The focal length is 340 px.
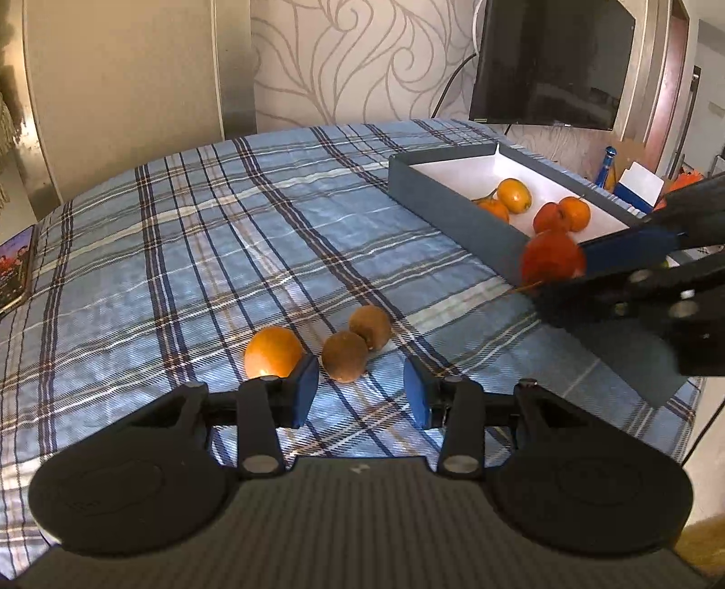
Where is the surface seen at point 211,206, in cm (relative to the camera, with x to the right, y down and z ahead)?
(-14.4, -7.5, 29.9)

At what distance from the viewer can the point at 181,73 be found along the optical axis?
0.353 m

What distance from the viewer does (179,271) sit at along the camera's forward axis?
0.748 ft

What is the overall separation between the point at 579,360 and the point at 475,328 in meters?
0.071

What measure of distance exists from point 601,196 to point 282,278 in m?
0.313

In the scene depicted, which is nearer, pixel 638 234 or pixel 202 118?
pixel 638 234

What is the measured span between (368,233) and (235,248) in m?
0.106

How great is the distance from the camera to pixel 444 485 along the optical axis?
2.05 inches

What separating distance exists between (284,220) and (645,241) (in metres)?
0.259

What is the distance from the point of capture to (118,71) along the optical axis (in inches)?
11.74

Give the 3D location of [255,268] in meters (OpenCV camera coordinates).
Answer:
(-0.076, -0.011, 0.234)

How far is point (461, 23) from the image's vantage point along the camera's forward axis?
0.548 metres

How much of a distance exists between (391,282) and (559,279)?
0.123 m

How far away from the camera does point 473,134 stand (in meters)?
0.496

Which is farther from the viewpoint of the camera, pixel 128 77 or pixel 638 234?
pixel 128 77

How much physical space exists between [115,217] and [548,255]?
14.52 inches

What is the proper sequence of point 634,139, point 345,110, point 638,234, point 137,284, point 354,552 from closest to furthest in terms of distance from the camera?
point 354,552 → point 638,234 → point 137,284 → point 345,110 → point 634,139

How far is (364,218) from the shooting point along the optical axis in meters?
0.287

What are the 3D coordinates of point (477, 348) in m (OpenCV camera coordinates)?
(0.067, 0.037, 0.185)

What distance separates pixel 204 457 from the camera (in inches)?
2.27

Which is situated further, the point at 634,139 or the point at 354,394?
the point at 634,139

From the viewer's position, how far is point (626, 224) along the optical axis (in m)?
0.254

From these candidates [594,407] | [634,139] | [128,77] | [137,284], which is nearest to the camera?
[594,407]
